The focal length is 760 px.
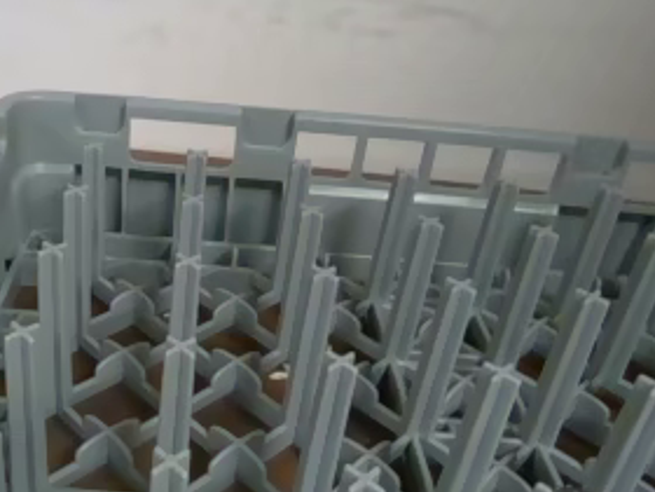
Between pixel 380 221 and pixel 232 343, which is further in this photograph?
pixel 380 221

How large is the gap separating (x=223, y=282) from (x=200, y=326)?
0.043 meters

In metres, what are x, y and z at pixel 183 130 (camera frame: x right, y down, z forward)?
(-0.092, -0.073, 0.474)

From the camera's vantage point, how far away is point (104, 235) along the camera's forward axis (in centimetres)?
42.0

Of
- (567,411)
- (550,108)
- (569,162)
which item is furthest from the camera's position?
(550,108)

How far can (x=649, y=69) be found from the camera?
626 mm

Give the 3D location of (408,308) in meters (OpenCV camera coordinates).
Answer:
(0.038, 0.031, 0.396)

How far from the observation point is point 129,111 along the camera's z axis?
1.385ft

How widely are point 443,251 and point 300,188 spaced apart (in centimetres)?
9.1

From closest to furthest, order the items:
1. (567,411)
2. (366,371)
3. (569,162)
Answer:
(567,411), (366,371), (569,162)

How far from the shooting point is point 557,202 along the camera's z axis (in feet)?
1.528

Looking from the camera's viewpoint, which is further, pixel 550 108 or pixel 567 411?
pixel 550 108

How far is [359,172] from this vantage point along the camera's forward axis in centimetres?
45.4

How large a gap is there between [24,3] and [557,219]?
1.336 feet

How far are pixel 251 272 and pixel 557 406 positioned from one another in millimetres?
172

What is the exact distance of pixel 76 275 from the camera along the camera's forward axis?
37.1 cm

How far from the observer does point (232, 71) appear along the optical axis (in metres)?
0.593

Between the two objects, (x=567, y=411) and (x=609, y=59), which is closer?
(x=567, y=411)

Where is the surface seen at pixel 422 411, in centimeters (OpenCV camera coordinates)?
(3.9, 7.1, 34.3)

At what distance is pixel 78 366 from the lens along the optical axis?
35.0cm

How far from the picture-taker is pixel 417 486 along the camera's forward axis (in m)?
0.319

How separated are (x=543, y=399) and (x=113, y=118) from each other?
265mm

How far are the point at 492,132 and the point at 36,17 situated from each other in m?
0.356
